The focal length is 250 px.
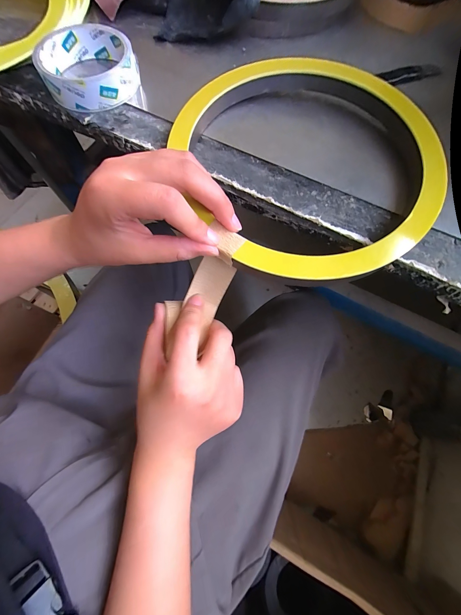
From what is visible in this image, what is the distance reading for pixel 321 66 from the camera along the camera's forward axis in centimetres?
24.0

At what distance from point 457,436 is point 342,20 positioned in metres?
0.89

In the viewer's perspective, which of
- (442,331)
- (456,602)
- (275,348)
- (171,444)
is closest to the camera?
(171,444)

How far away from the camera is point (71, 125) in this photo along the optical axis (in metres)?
0.25

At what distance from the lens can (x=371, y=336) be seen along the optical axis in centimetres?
100.9

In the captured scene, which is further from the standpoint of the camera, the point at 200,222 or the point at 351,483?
the point at 351,483

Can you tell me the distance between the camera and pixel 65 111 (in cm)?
24.3

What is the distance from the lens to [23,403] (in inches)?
11.15

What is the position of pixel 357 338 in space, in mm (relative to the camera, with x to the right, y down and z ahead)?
(521, 127, 1020)

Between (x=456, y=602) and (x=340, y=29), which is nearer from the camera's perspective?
(x=340, y=29)

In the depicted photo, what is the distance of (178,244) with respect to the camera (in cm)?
17.9

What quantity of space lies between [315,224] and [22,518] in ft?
1.12

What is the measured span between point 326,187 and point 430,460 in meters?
0.97

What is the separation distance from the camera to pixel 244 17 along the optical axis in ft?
0.90

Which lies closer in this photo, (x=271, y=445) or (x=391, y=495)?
(x=271, y=445)

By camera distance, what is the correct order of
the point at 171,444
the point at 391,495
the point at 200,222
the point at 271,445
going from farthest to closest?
the point at 391,495 → the point at 271,445 → the point at 171,444 → the point at 200,222

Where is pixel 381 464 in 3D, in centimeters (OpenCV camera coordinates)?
(48.5, 50.5, 80.3)

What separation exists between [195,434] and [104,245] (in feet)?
0.54

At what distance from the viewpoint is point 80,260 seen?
20.3 cm

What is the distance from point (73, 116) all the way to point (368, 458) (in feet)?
3.53

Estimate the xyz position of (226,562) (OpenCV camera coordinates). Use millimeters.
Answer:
(-4, 270, 264)

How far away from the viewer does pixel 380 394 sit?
920 millimetres

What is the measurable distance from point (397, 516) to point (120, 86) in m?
1.17
